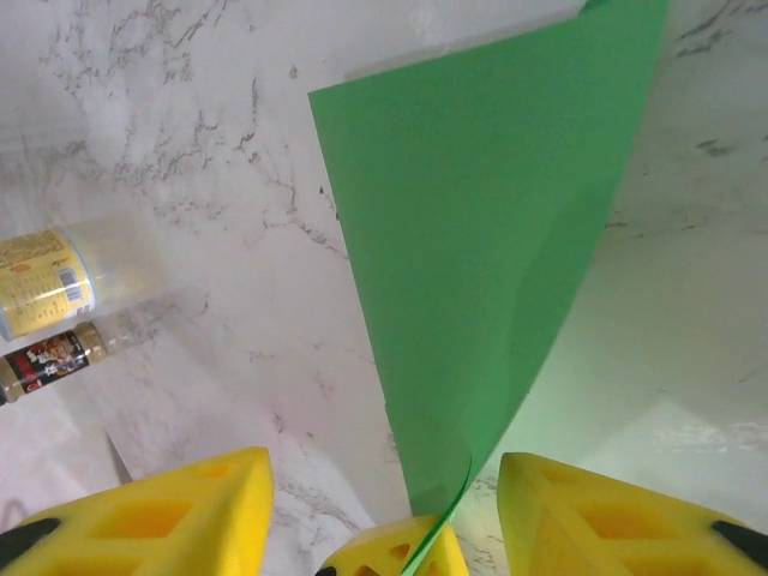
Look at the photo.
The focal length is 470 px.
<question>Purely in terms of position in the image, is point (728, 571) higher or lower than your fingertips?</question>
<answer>lower</answer>
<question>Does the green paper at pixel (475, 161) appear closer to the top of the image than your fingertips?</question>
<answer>yes</answer>
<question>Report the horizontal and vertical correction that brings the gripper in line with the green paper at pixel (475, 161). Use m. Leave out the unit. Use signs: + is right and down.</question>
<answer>[0.02, -0.05]</answer>
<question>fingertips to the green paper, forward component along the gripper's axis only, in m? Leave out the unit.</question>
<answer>0.04</answer>
